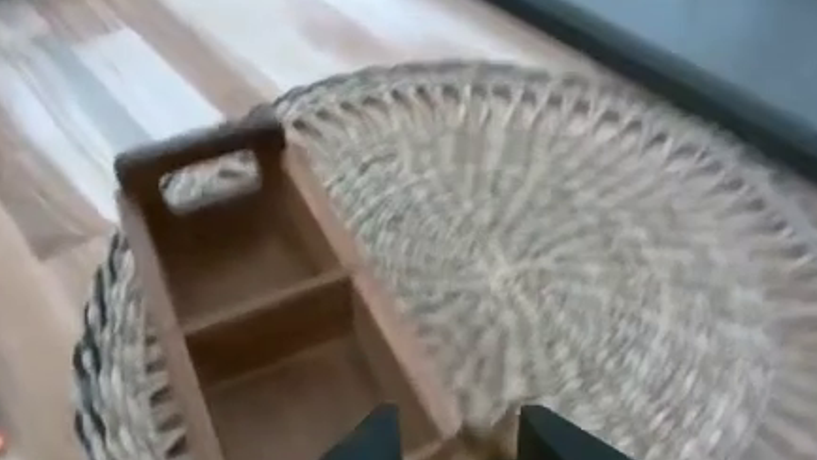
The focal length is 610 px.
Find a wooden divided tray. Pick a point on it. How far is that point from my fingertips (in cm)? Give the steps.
Where the fingertips would meet: pixel (461, 425), depth ≈ 10.9 cm
Wooden divided tray: pixel (293, 351), depth ≈ 24.5 cm
Ahead = object depth - fingertip depth = 24.5 - 10.9 = 13.6 cm
Right of the fingertips ≈ -5.4 cm
Down from the fingertips ≈ -0.6 cm
Straight-line distance = √(ahead² + right² + down²) = √(13.6² + (-5.4)² + (-0.6)²) = 14.6 cm
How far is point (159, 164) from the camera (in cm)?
24.2
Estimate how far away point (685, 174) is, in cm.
33.8
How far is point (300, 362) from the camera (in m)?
0.247
